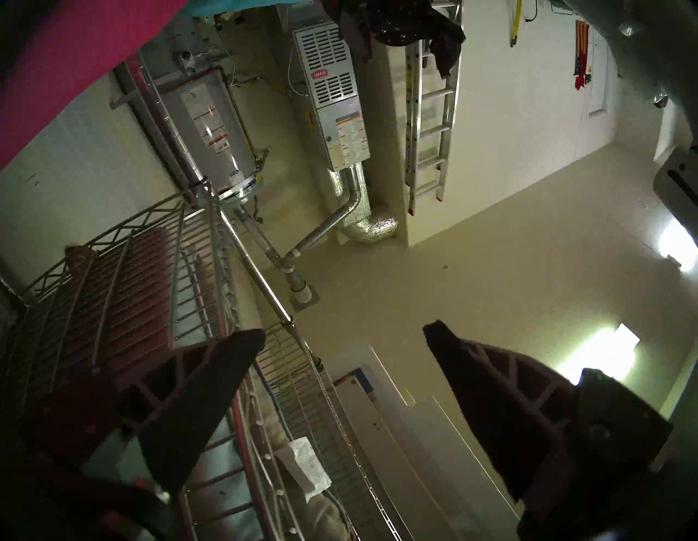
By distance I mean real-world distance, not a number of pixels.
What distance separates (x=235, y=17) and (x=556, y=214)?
3673 mm

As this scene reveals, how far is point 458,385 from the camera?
0.09 metres

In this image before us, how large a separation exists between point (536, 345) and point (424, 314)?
3.059 feet

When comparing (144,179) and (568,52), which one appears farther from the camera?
(568,52)

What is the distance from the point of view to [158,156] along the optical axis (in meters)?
1.82

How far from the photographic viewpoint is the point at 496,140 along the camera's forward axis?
2541 millimetres

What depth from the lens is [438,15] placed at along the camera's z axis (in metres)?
0.25

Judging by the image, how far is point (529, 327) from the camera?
2007 mm

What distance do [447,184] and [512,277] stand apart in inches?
44.08

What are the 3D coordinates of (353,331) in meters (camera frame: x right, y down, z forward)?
(0.081, 0.618, 2.403)

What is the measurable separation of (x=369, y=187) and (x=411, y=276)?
1.17 meters

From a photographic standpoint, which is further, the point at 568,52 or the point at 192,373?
the point at 568,52

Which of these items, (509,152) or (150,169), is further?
(509,152)

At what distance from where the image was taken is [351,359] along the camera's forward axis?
0.90m

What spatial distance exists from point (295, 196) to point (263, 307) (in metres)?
1.24

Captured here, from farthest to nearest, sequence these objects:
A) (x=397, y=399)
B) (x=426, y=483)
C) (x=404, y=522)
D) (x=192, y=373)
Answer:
(x=397, y=399) > (x=426, y=483) > (x=404, y=522) > (x=192, y=373)

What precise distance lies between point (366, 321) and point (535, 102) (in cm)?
292.8

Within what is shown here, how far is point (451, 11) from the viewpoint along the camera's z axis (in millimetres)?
1416

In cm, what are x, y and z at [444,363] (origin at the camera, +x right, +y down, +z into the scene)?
(3.9, 3.9, 9.9)

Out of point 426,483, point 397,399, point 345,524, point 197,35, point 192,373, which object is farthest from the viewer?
point 197,35

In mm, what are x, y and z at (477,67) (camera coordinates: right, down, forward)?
(1125, -1659, 1962)

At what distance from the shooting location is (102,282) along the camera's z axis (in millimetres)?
310

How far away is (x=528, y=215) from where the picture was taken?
2870 millimetres
